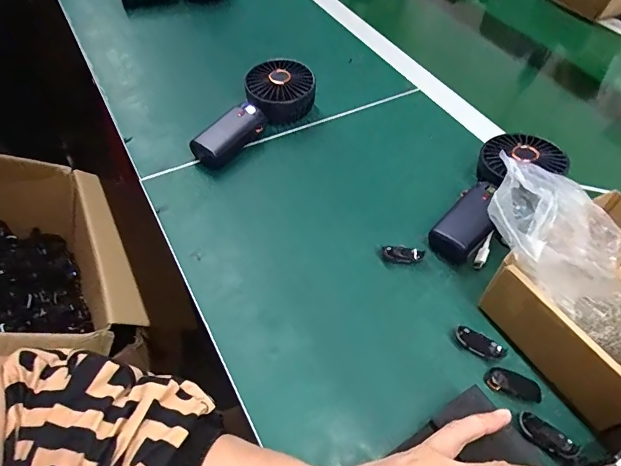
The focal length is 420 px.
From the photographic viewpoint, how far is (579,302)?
0.371 m

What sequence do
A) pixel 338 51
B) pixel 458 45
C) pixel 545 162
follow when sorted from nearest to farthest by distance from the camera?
pixel 545 162 < pixel 338 51 < pixel 458 45

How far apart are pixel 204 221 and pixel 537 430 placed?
0.353 metres

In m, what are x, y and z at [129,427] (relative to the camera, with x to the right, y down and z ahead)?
(-0.109, 0.117, 0.254)

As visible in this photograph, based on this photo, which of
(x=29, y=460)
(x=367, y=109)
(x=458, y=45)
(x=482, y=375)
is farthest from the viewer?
(x=458, y=45)

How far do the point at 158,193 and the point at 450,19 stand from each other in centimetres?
93.1

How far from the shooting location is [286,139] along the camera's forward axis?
0.537m

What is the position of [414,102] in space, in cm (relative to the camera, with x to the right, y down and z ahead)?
(14.7, -18.5, 60.0)

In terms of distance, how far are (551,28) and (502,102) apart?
13.91 inches

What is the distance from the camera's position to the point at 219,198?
469mm

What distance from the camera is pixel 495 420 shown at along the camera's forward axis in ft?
0.927

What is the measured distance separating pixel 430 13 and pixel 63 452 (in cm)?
113.2

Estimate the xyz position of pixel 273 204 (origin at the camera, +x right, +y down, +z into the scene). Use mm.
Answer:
(-40, -32, 467)

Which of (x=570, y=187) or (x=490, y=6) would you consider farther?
(x=490, y=6)

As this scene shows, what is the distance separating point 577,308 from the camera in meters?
0.369

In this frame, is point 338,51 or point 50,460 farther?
point 338,51

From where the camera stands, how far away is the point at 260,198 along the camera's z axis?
46.7 centimetres

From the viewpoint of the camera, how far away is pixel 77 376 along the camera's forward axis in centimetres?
27.7

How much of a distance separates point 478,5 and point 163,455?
113.3 cm

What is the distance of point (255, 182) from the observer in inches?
18.96

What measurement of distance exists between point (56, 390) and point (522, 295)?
34.2 cm

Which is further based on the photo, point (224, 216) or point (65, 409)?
point (224, 216)

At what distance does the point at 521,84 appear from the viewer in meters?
1.307
